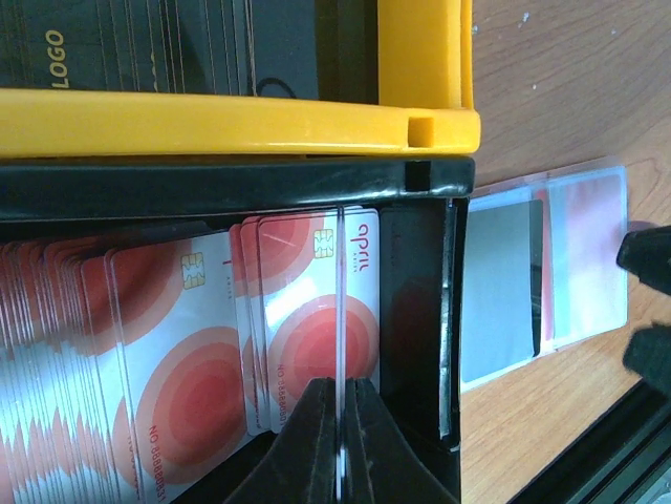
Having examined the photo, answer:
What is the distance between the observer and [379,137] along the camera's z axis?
88 mm

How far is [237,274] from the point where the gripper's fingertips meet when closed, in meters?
0.069

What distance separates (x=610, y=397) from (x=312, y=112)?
0.302m

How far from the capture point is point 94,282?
115mm

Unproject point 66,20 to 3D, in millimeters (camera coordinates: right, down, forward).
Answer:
(-74, -65, 113)

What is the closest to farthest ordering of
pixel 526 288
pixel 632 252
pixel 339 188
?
pixel 339 188 < pixel 632 252 < pixel 526 288

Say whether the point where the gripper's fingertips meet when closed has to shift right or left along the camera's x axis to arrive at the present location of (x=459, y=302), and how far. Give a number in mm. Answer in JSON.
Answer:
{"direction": "right", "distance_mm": 46}

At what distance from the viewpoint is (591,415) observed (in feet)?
0.888

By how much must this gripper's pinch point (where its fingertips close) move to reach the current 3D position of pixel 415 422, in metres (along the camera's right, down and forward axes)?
(0.033, 0.035, 0.074)

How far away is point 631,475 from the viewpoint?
30.2cm

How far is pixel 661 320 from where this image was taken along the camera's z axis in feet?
0.937

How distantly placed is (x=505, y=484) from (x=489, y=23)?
25.6 cm

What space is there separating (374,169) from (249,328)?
0.287ft

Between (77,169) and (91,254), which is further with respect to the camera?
(91,254)

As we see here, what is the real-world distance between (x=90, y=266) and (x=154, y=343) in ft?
0.102

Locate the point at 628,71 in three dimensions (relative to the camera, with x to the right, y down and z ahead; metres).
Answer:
(0.168, -0.103, 0.230)

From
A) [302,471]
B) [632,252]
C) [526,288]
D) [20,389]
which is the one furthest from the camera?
[526,288]

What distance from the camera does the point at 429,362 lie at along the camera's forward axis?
15.8 cm

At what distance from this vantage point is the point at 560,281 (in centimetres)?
22.2

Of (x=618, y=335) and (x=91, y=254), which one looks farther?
(x=618, y=335)

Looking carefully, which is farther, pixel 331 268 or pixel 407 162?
pixel 331 268

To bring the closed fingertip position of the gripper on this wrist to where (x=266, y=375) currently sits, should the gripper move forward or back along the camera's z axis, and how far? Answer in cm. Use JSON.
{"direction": "forward", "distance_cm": 6.3}

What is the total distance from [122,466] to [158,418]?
0.016 m

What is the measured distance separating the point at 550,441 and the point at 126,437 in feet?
0.820

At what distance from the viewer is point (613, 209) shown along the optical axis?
8.82 inches

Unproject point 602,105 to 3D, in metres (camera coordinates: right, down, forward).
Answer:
(0.151, -0.082, 0.226)

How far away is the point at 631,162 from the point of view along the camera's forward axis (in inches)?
9.61
